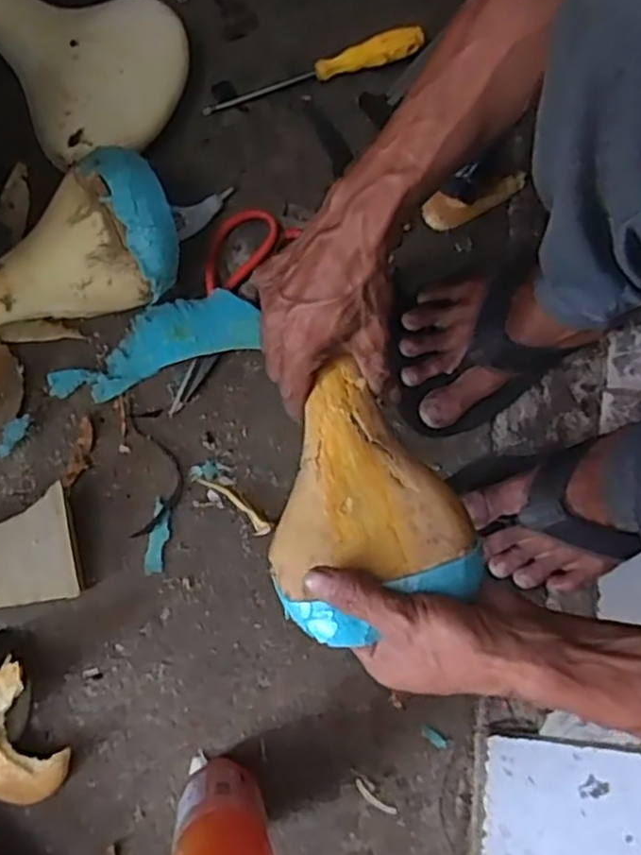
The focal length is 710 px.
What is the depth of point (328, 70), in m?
0.668
